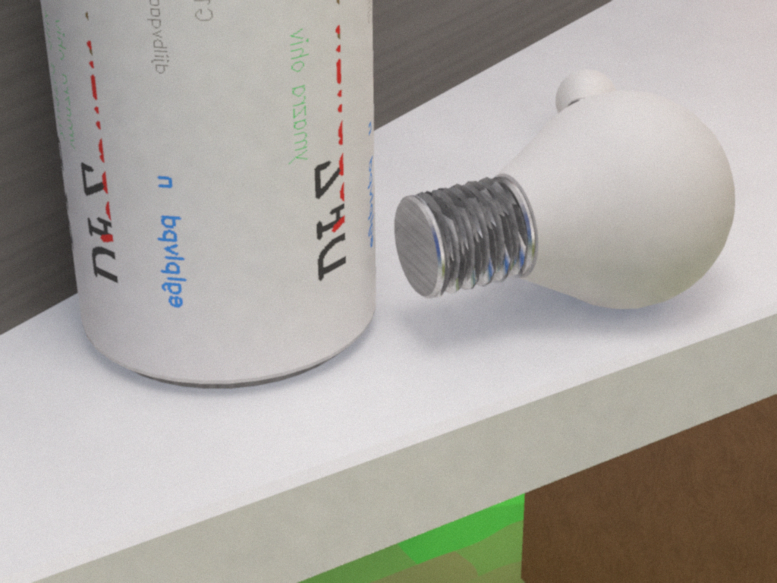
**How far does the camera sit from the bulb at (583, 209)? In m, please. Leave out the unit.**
0.344

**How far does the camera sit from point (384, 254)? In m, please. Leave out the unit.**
0.404

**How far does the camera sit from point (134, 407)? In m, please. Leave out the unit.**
0.339

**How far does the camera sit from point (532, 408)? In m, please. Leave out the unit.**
0.345

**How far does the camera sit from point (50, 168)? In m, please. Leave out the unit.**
0.366

